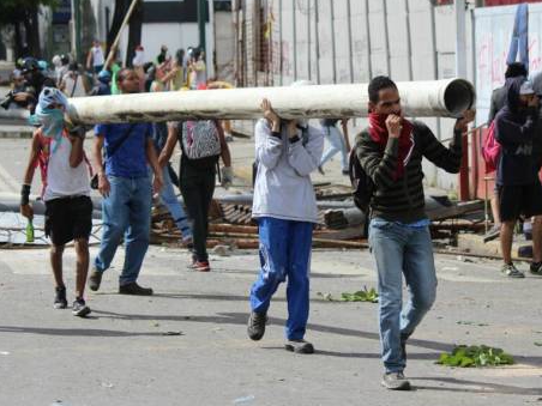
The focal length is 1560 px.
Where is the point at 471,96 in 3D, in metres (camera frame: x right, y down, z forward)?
(1.07, -0.57, 8.34)

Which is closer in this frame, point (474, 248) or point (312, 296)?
point (312, 296)

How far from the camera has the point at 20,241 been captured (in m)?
15.8

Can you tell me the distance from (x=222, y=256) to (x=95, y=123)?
405 centimetres

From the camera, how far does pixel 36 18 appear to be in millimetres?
51055

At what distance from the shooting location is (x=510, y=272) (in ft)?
45.0

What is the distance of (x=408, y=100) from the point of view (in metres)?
8.51

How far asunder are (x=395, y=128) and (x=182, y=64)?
29.8m

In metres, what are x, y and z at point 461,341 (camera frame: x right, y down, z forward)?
(1.25, 0.92, 10.30)

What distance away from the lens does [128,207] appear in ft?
40.5

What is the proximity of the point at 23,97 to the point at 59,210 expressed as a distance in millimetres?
1073

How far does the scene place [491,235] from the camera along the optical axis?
607 inches

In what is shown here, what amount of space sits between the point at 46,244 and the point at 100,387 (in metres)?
7.22

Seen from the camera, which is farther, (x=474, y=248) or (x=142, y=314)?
(x=474, y=248)

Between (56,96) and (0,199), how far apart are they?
708 centimetres

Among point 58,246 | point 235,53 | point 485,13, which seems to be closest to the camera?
point 58,246

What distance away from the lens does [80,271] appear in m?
11.3

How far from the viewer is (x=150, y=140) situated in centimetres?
1246

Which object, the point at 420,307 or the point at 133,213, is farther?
the point at 133,213

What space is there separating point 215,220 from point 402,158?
317 inches

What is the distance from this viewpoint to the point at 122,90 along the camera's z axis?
1212cm

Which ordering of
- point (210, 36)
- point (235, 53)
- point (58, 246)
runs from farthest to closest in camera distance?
point (210, 36) → point (235, 53) → point (58, 246)

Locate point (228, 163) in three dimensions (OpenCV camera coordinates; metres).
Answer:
(-0.36, -0.34, 13.28)
